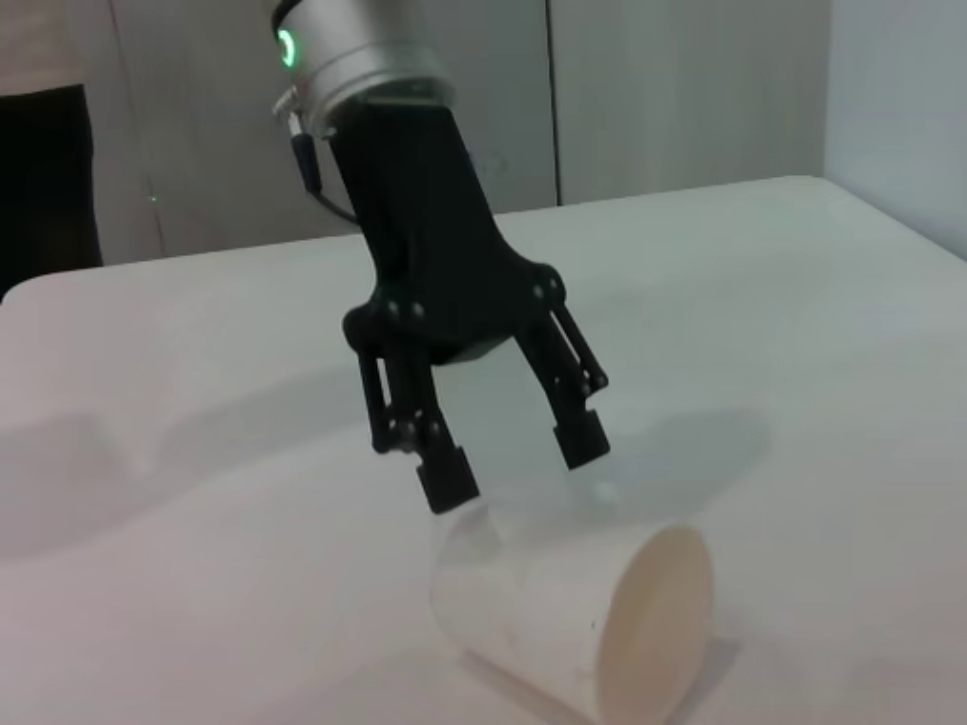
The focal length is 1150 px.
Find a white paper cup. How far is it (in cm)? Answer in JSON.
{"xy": [561, 592], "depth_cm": 41.7}
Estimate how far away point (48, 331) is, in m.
0.774
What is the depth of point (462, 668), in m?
0.475
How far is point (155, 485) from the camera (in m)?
0.604
